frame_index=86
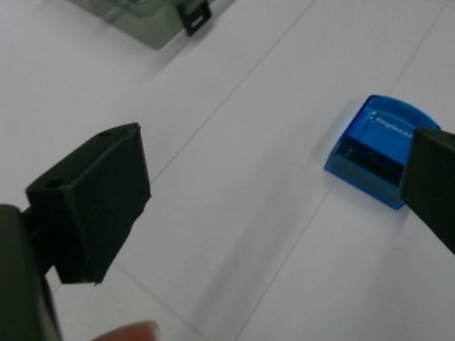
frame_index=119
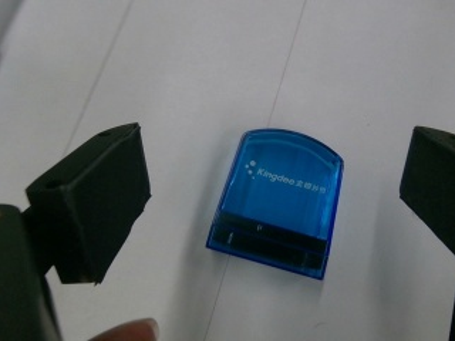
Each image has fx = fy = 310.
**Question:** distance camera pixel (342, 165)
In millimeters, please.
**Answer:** 134 mm

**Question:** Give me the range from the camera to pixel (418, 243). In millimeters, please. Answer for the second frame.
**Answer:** 144 mm

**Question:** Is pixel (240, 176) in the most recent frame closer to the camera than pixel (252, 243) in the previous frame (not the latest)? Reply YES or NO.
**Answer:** YES

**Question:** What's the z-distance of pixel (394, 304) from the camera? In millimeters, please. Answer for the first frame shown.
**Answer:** 154 mm

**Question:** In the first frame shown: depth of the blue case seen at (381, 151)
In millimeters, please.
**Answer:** 168 mm

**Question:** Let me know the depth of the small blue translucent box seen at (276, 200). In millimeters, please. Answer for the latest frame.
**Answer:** 130 mm

